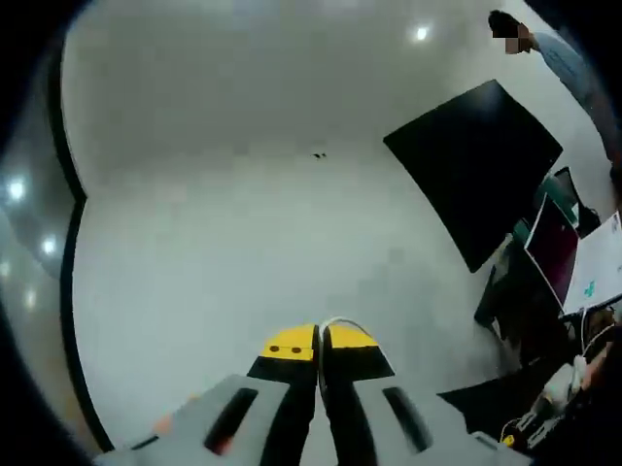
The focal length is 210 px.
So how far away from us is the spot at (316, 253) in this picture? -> 93.1 cm
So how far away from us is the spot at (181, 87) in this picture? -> 73.8 cm
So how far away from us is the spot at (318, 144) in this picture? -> 157.8 cm
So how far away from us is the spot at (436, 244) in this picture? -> 130.3 cm
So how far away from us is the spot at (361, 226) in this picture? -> 115.0 cm
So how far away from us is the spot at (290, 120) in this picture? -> 129.6 cm
